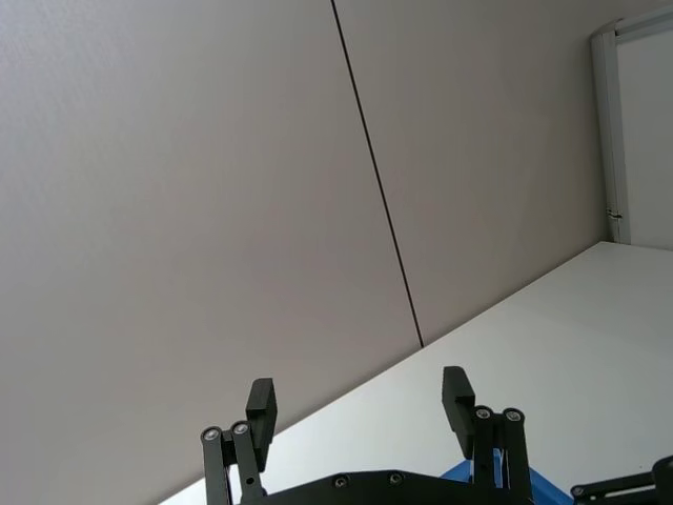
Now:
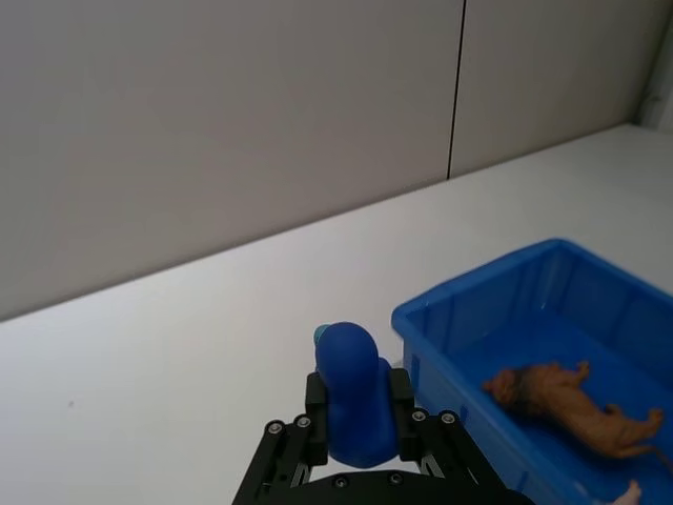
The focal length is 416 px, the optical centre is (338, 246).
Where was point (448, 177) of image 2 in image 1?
[422, 345]
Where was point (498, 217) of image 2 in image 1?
hidden
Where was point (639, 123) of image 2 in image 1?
[613, 239]
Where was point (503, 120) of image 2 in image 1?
[462, 278]
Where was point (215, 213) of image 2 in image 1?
[187, 444]
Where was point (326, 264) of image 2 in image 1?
[293, 485]
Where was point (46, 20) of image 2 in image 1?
[16, 333]
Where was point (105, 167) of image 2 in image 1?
[77, 432]
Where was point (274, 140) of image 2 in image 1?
[232, 364]
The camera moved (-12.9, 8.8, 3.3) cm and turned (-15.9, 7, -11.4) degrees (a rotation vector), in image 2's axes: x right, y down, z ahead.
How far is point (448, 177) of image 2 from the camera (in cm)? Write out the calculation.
In image 1: (422, 345)
Lens distortion: small
With the camera's turn undone = (422, 345) rotated by (15.9, -7, 11.4) degrees = (359, 237)
Parallax in x = 359 - 448 = -89 px
Pixels from centre = 359 - 338 = 21 px
Depth = (focal length × move right - pixels from centre × move ahead) / parallax = (416 × (-12.9) - 21 × 3.3) / (-89) = (-5366.4 - 69.3) / (-89) = -5435.7 / (-89) = 61.1 cm
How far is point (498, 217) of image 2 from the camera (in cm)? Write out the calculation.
In image 1: hidden, so can't triangulate
Depth ≈ 51.7 cm
